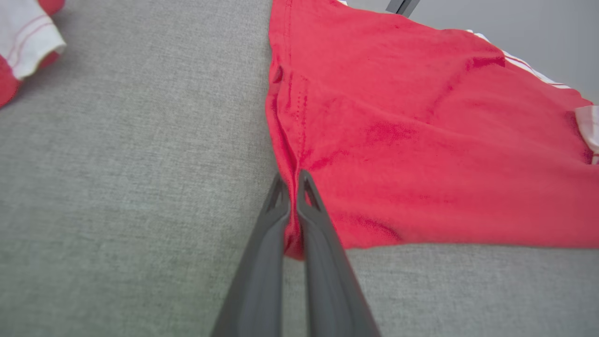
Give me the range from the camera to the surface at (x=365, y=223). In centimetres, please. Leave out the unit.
12.3
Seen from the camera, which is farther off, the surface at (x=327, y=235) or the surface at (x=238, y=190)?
surface at (x=238, y=190)
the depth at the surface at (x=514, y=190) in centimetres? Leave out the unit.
15.6
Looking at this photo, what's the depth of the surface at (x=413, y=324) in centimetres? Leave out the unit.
10.8
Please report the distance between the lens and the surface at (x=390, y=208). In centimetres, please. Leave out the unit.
13.1
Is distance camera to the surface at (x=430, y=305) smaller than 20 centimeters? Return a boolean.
True
